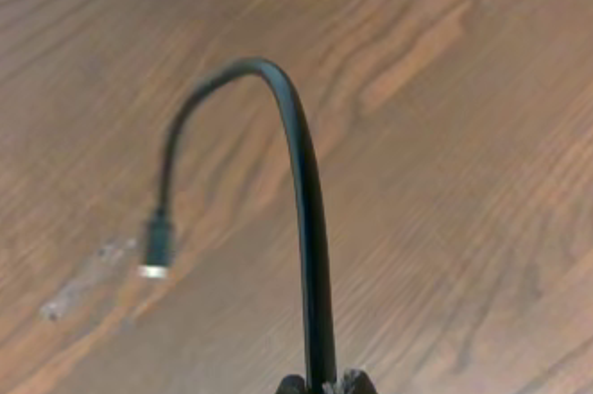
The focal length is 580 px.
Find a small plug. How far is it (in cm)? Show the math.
Location: (158, 246)
Endpoints: (153, 278), (162, 213)
Apparent size = √((162 - 153)² + (278 - 213)²) = 66 px
True size ≈ 4.7 cm
Depth = focal length · true size / apparent size = 580 · 4.7 / 66 = 41.3 cm
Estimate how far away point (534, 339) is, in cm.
41.0
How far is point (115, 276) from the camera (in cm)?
41.0
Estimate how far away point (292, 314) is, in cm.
40.9
